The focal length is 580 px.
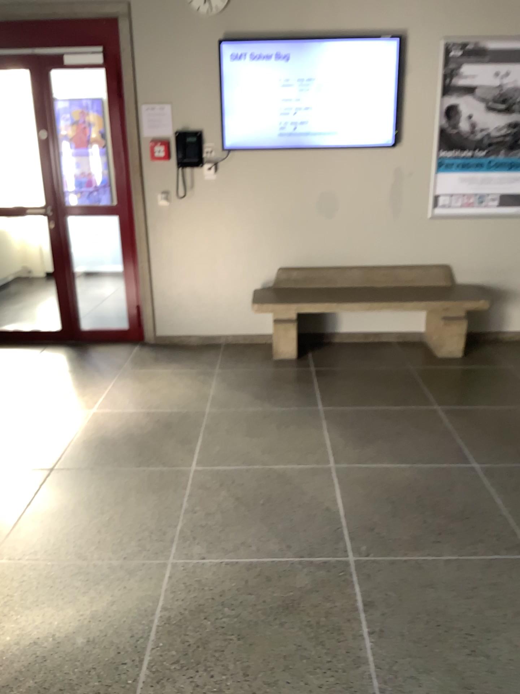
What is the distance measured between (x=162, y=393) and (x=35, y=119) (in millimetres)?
2318

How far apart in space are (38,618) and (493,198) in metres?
4.01

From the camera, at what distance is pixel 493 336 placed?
4656mm

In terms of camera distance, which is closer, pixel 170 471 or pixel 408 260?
pixel 170 471

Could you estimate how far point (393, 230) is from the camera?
447 cm

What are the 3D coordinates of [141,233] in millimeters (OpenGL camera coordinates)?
(-925, 859, -4484)

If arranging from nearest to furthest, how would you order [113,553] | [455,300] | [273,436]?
1. [113,553]
2. [273,436]
3. [455,300]

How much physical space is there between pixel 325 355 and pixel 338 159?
1.45 metres

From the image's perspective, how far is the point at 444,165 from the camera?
14.1ft

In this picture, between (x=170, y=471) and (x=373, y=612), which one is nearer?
(x=373, y=612)

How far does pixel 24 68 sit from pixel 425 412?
3669mm

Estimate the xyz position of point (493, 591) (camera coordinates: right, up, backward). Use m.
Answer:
(0.81, -0.85, -2.03)

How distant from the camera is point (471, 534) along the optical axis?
232 centimetres

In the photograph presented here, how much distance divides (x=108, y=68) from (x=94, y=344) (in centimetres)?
205

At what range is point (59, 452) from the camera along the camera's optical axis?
3014mm

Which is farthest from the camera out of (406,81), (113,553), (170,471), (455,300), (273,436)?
(455,300)

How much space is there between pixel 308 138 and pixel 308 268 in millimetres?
958

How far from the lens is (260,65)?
4.05 m

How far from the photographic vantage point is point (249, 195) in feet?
14.5

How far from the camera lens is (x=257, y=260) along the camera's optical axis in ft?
15.0

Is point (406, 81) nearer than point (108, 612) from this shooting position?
No

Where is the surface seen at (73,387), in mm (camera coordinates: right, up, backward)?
(-1239, -281, -3844)

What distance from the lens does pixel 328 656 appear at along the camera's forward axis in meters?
1.78
